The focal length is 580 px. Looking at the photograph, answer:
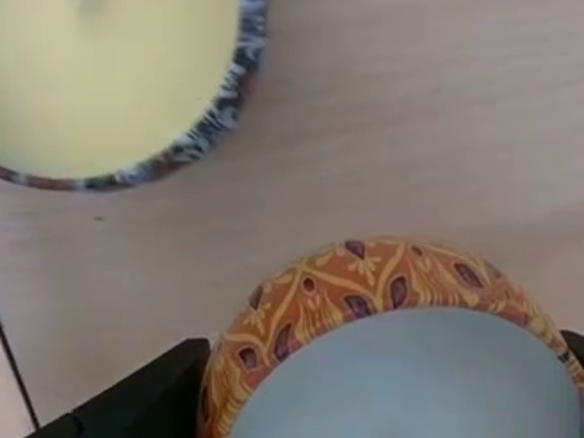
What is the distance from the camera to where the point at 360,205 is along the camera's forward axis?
0.13m

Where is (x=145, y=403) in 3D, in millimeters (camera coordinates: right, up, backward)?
(-20, -25, -77)

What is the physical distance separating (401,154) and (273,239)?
35mm

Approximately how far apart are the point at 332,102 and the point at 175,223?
0.144 ft

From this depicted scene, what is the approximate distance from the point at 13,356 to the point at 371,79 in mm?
106

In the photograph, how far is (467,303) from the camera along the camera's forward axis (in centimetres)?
7.6

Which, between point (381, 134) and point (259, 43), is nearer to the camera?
point (259, 43)

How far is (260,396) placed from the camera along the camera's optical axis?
0.260ft

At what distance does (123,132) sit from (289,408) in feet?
0.16

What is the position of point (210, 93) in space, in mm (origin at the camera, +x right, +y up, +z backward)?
(-12, 19, -91)

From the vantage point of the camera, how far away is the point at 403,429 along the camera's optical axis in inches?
3.22

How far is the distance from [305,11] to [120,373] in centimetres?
9.4

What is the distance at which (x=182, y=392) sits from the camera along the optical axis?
8.7cm

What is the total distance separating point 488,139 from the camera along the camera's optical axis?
5.02 inches

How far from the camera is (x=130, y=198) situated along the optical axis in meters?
0.13

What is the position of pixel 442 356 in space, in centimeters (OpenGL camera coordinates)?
(2.1, -1.9, -7.9)

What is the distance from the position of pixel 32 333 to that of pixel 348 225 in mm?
79

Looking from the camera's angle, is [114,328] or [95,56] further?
[114,328]

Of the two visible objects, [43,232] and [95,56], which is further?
[43,232]

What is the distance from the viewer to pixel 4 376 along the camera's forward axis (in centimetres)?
30.4

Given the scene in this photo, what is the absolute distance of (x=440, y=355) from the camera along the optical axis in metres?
0.08
